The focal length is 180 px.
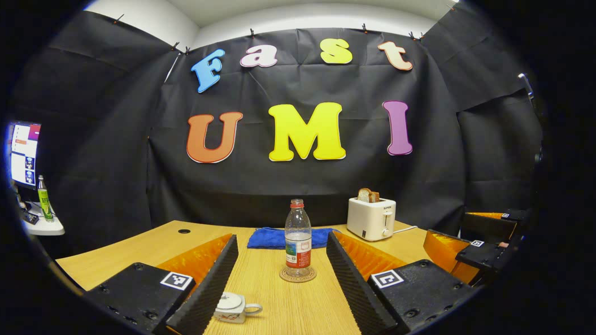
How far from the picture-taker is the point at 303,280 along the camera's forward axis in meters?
0.333

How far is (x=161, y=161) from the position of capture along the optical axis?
2.355 ft

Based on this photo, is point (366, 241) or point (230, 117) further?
point (230, 117)

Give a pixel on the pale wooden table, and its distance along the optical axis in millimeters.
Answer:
[161,246], 388 millimeters

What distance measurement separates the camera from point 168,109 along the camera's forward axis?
75.5cm

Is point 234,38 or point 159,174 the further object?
point 234,38

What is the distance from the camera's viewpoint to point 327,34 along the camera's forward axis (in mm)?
763

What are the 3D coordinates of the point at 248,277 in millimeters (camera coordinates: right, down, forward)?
(-110, 300, 340)

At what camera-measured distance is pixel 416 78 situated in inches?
25.71

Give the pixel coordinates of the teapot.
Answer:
(232,308)

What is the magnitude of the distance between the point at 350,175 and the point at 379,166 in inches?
5.58

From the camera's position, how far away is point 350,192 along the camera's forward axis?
72.8cm

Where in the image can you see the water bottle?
(298,240)

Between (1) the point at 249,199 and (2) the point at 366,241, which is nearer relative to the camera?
(2) the point at 366,241

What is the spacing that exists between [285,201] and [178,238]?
45.6cm

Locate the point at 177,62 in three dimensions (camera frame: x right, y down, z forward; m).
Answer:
(-0.806, -0.805, 0.801)

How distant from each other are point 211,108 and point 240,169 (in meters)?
0.408

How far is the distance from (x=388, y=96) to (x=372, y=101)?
0.100 metres

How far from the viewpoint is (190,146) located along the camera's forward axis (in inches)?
29.21

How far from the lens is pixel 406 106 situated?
69.8cm
